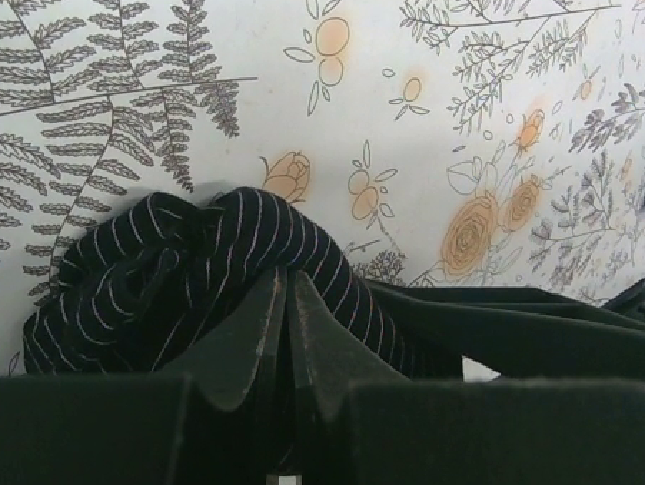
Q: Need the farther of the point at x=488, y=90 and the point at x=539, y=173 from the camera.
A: The point at x=539, y=173
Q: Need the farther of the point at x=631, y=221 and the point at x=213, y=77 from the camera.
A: The point at x=631, y=221
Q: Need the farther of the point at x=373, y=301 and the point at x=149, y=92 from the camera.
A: The point at x=373, y=301
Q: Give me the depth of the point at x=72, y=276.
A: 13.2 cm
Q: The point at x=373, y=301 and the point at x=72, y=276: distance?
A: 8.2 cm
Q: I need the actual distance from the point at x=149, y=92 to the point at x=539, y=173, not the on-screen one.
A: 20.9 cm
